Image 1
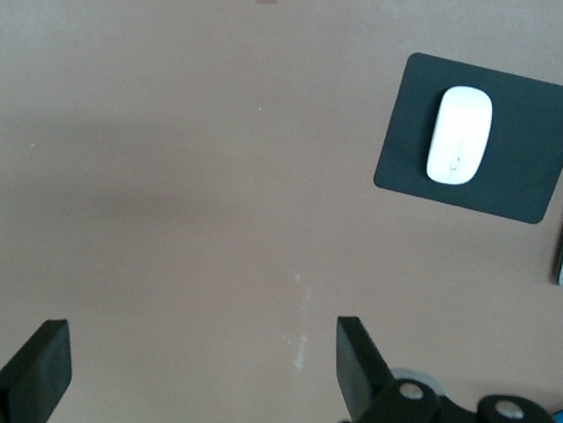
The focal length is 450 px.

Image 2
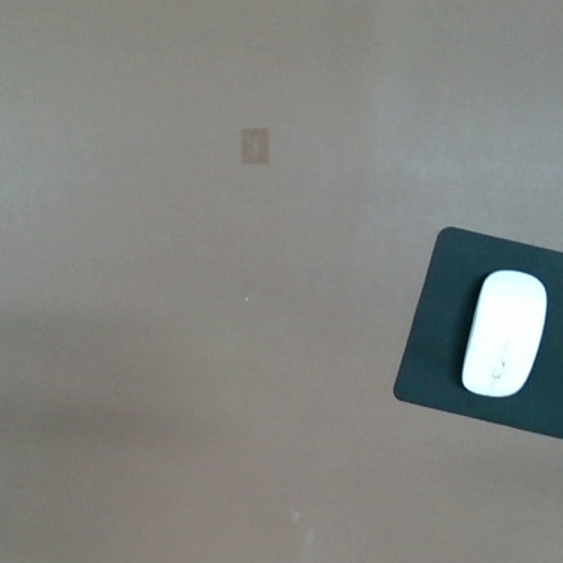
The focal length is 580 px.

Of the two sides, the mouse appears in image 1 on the right.
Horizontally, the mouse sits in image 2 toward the right.
